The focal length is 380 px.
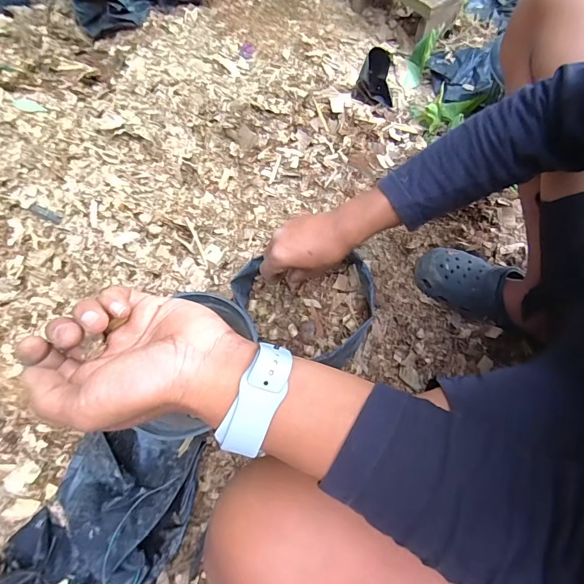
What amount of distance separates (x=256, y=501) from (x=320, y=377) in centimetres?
9.4

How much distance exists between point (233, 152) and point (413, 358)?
51.1 centimetres

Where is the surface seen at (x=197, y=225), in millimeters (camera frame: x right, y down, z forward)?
(-163, -124, 709)

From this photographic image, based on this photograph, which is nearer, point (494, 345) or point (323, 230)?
point (323, 230)

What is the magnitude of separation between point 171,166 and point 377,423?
2.099 feet

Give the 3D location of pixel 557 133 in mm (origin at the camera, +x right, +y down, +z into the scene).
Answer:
(241, -143, 306)

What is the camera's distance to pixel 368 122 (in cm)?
70.7

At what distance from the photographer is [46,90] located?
0.802m

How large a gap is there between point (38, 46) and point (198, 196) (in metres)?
0.609

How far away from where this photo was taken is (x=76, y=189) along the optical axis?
660mm

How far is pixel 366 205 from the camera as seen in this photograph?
0.419 meters

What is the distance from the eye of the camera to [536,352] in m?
0.598

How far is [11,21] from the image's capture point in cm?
103.4

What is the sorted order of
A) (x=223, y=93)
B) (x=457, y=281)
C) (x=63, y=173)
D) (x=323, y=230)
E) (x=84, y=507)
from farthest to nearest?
(x=223, y=93)
(x=63, y=173)
(x=457, y=281)
(x=84, y=507)
(x=323, y=230)

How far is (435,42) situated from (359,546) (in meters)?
0.980

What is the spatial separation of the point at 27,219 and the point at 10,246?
5.0 centimetres

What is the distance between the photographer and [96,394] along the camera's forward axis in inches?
9.33

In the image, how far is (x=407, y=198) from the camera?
39.7 cm

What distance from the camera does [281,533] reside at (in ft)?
0.868

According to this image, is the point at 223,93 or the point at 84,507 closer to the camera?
the point at 84,507

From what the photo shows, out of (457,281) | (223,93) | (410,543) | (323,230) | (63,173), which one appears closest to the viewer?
(410,543)

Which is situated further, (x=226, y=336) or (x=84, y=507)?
(x=84, y=507)

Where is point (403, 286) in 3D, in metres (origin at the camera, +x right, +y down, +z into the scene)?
(0.194, -0.011, 0.640)
